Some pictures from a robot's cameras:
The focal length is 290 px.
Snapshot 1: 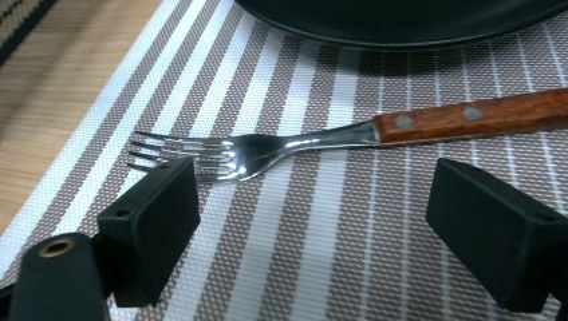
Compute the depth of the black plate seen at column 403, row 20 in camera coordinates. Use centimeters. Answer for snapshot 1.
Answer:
15.1 centimeters.
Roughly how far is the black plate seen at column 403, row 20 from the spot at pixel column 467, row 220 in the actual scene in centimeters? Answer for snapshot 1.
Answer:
11.8 centimeters.
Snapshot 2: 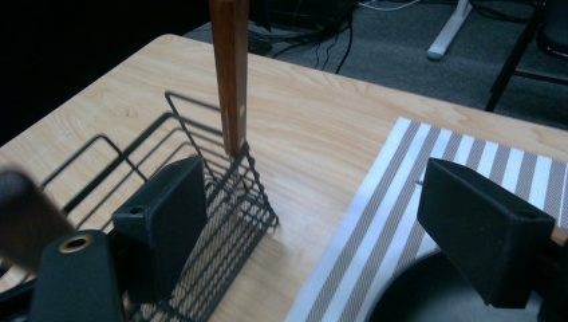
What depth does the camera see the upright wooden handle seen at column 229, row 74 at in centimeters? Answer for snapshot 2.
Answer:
12.9 centimeters.
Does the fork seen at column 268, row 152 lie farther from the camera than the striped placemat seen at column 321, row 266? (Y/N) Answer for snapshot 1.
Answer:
Y.
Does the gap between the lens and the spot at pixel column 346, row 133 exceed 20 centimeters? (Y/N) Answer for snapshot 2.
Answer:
Y.
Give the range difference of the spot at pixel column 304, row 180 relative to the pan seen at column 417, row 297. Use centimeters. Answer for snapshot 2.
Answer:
9.9 centimeters.
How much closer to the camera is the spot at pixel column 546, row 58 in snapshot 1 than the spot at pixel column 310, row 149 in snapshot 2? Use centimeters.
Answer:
20.7 centimeters.
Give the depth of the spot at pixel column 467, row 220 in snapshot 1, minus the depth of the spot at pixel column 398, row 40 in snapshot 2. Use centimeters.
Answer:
-139.3 centimeters.
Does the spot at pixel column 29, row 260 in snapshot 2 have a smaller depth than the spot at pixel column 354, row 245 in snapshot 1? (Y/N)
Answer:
Y.
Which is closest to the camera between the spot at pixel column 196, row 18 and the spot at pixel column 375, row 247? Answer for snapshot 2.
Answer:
The spot at pixel column 375, row 247.
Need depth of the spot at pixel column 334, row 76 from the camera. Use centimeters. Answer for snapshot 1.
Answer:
15.1 centimeters.
